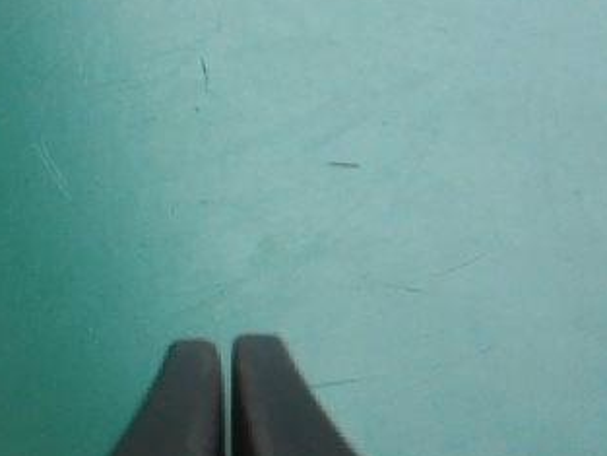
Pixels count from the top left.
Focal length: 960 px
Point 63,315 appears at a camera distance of 266 mm.
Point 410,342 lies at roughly 272 mm from the camera.
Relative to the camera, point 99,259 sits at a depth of 270 mm.
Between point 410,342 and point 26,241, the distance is 112 mm.
